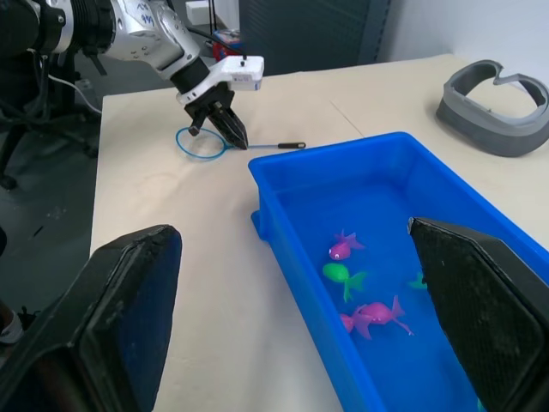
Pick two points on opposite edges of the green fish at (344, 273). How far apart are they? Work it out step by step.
Real size ≈ 3.0 cm
Edges: (336, 263), (357, 289)
Size in pixels = √((357 − 336)² + (289 − 263)²) = 33 px
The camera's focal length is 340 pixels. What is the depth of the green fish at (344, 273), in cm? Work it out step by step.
Distance from the camera = focal length × real size / size in pixels = 340 × 3.0 / 33 = 30.9 cm
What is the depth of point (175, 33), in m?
0.376
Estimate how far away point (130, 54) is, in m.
0.363
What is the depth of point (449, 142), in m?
0.520
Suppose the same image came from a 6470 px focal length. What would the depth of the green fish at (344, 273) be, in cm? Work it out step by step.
Distance from the camera = focal length × real size / size in pixels = 6470 × 3.0 / 33 = 588.2 cm
